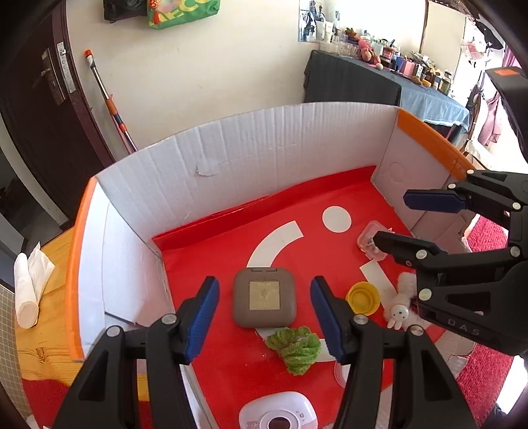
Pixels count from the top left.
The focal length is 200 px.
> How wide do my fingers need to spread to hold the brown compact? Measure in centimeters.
4.7 cm
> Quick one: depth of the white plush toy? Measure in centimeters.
12.5 cm
